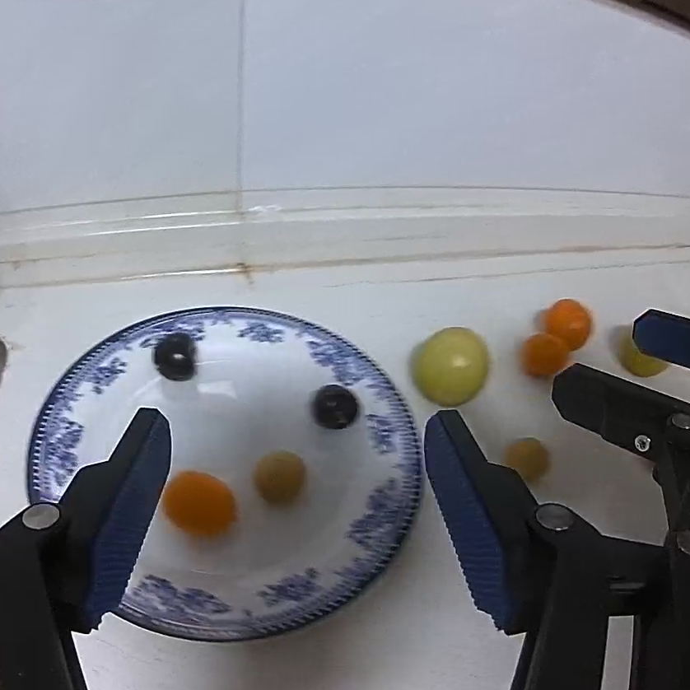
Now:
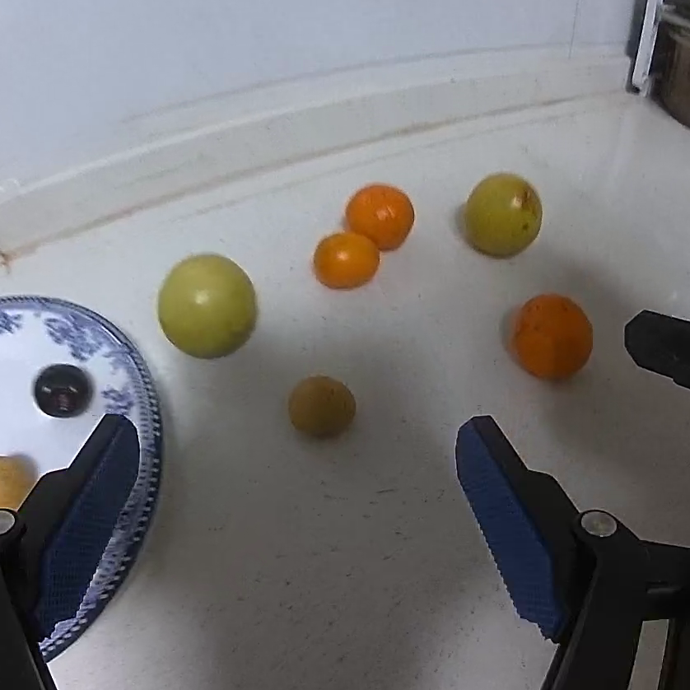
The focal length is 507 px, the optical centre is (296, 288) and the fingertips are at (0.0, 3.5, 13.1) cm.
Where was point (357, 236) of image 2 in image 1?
[555, 338]
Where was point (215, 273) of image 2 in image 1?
[471, 346]
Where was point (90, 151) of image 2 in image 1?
[346, 201]
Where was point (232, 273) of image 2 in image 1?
[481, 348]
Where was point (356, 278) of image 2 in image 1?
[551, 370]
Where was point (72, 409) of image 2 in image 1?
[345, 424]
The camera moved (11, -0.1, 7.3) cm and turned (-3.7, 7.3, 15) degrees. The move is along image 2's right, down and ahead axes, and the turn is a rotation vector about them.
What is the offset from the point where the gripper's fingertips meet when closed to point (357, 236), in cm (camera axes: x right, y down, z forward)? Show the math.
Match in image 1: (555, 338)
Lens distortion: too large to triangulate
Depth by eye ≈ 26.9 cm
Right of the camera = (x - centre x) × depth / focal length = (357 - 296) × 26.9 / 507 = 3.2 cm
Down from the camera = (y - centre y) × depth / focal length = (236 - 288) × 26.9 / 507 = -2.8 cm
Offset = (right, down, depth) - fingertips = (3.2, -2.8, 26.9) - (0.0, 3.5, 13.1) = (3.2, -6.3, 13.8) cm
Between the fingers? no
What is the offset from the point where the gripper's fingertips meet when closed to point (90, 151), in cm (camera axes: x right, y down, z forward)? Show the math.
Match in image 1: (346, 201)
Lens distortion: too large to triangulate
Depth by eye ≈ 31.9 cm
Right of the camera ≈ -14.2 cm
Down from the camera ≈ -9.5 cm
Offset = (right, down, depth) - fingertips = (-14.2, -9.5, 31.9) - (0.0, 3.5, 13.1) = (-14.2, -13.0, 18.8) cm
Between the fingers? no
